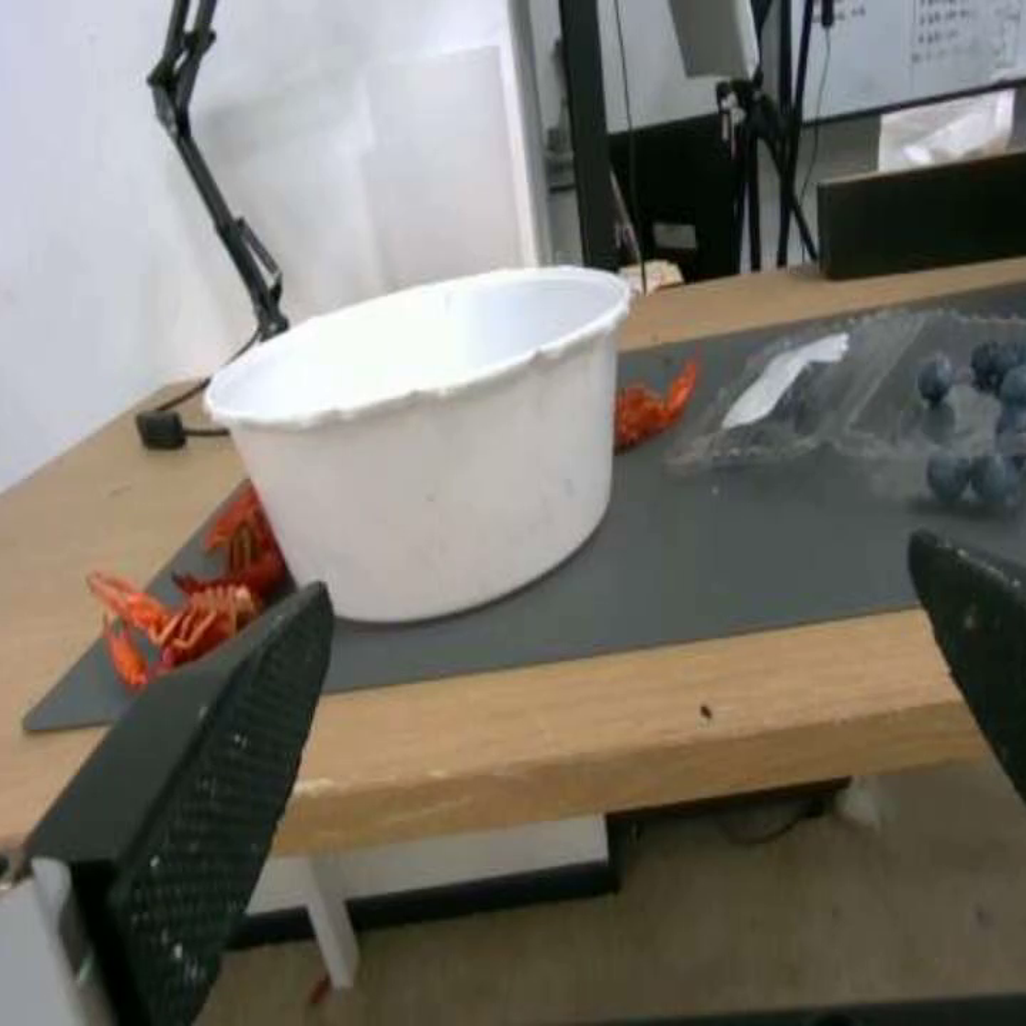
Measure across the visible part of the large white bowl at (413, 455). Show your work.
Actual size ≈ 17.6 cm
Edges: (263, 503), (614, 393)
Size in pixels = sqrt((614 - 263)^2 + (503 - 393)^2) = 368 px
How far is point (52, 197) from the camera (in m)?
0.82
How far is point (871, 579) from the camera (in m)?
0.31
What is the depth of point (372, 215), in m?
0.83
